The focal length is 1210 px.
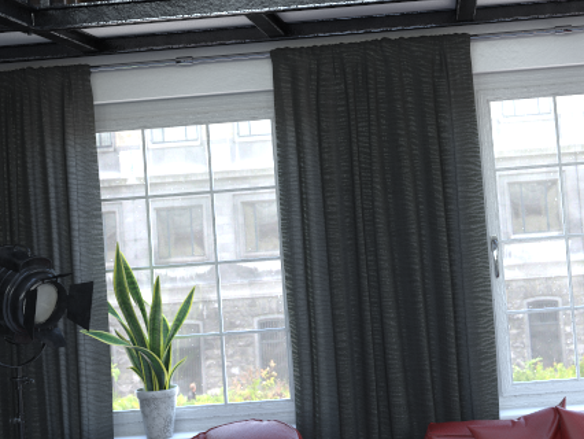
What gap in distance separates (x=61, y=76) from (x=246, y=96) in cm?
88

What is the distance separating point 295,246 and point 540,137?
1.29m

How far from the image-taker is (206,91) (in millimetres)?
5821

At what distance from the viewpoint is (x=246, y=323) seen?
597 cm

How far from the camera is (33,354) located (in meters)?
5.83

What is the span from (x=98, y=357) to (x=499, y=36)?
7.84ft

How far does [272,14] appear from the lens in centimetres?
534

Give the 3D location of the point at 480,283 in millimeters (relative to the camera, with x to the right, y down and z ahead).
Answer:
(868, 293, 5589)

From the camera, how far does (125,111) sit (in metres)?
6.00

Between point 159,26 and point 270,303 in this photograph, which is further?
point 270,303

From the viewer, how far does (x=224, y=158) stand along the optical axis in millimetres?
5963

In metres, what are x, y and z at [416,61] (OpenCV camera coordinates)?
(0.58, -0.74, 5.59)

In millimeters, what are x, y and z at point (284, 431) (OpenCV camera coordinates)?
(-27, 908, 5373)

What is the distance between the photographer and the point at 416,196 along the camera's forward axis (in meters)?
5.61

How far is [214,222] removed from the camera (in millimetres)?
5961

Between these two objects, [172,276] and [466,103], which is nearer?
[466,103]

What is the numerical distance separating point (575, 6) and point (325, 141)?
1.33 meters

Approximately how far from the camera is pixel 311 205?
5.65 meters

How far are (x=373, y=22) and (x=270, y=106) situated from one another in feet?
2.18

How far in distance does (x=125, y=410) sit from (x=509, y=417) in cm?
184

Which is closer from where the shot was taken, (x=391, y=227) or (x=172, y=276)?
(x=391, y=227)
